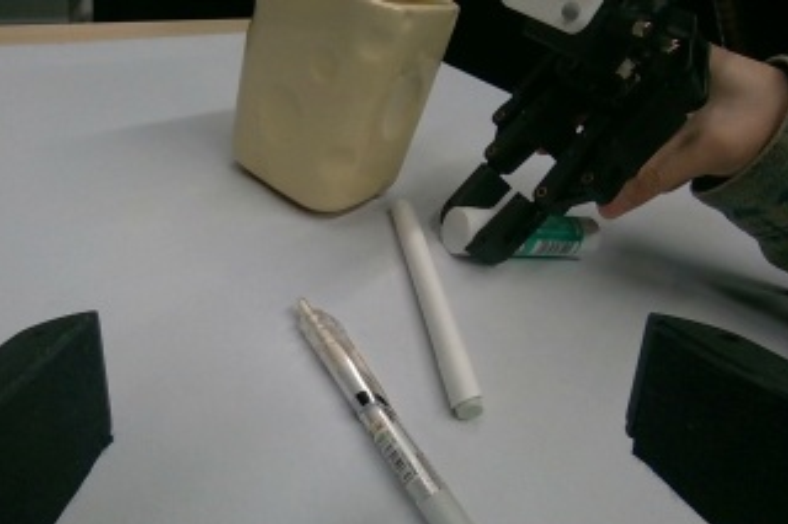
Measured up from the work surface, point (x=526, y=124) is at 68 millimeters.
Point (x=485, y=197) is 27 millimeters above the work surface.
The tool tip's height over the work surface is 80 millimeters.
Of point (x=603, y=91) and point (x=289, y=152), point (x=289, y=152) is lower.
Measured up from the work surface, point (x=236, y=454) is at 0 millimeters.
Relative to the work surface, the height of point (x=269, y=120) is 42 millimeters.
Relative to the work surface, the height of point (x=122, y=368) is 0 millimeters.
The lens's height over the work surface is 155 millimeters.
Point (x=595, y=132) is 85 millimeters above the work surface.
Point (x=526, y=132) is 64 millimeters above the work surface.
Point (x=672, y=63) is 121 millimeters above the work surface.
